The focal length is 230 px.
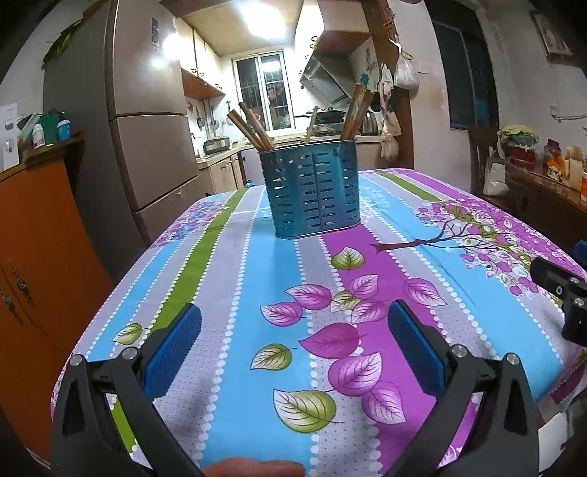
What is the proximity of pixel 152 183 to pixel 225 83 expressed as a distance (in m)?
2.93

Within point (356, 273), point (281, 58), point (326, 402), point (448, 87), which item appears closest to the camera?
point (326, 402)

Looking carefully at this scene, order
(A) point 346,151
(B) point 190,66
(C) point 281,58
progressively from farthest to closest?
(C) point 281,58 → (B) point 190,66 → (A) point 346,151

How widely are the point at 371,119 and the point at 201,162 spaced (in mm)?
1327

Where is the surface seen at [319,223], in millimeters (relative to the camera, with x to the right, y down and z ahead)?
(39, -31, 354)

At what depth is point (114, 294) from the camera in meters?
0.28

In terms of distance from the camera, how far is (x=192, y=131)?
240.8cm

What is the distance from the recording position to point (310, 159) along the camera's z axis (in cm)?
30.6

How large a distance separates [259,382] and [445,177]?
5.685 ft

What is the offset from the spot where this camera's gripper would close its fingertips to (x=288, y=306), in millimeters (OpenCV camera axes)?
(-6, 31, 97)

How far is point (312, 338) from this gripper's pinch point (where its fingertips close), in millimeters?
75

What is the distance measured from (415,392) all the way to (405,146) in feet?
4.96

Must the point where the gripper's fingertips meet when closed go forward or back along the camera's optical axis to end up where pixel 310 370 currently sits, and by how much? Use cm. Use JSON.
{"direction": "forward", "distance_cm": 2.6}

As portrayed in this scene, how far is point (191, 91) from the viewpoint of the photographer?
203.1 centimetres

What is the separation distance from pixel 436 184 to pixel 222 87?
3119 millimetres

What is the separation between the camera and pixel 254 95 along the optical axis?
113.78 inches

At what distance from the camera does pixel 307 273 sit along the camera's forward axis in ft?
0.90

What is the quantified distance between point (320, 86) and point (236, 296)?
108.09 inches

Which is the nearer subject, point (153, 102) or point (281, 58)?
point (153, 102)

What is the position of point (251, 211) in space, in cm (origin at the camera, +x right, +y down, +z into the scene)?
(-9.7, -7.0, 50.1)

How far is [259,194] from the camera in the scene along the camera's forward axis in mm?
637

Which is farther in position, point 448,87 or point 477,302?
point 448,87

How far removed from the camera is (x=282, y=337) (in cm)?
19.2

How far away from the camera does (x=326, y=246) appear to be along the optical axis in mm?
321

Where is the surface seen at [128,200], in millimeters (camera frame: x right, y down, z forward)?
(-577, -149, 619)

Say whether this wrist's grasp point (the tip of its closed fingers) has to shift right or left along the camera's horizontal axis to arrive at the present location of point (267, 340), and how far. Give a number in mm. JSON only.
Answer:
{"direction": "left", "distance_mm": 25}
